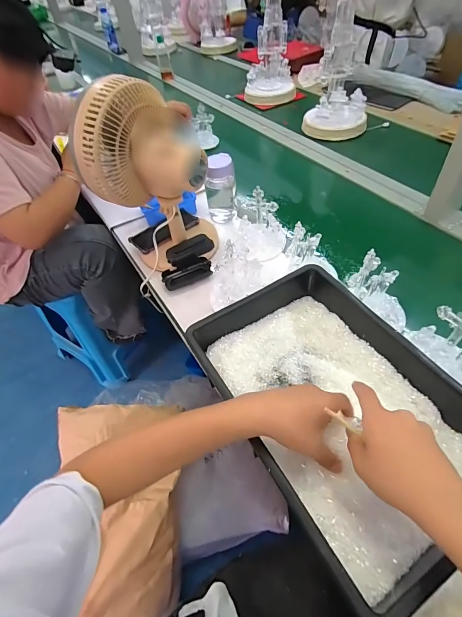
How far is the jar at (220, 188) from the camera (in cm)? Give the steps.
Edge pixels: (217, 153), (224, 223)
Actual size ≈ 17.5 cm
Size in the image = √((224 − 217)² + (223 − 153)²) = 70 px
Focal length ≈ 330 px
Depth = focal length × actual size ÷ size in the image = 330 × 17.5 ÷ 70 = 82.5 cm
